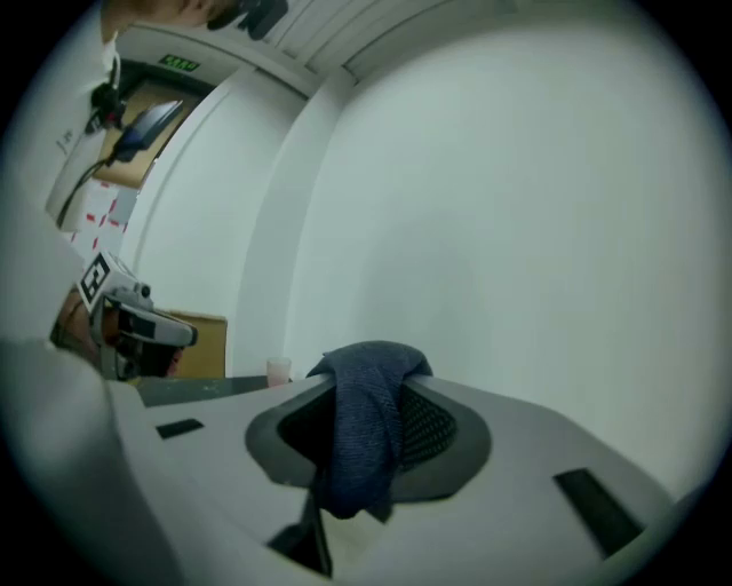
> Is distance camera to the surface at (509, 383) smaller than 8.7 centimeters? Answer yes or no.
no
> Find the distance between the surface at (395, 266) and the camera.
~37.6 centimeters
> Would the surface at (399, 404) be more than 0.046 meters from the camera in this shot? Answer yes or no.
yes
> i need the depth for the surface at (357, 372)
~8.7 centimeters
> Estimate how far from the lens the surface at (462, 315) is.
~26.6 centimeters
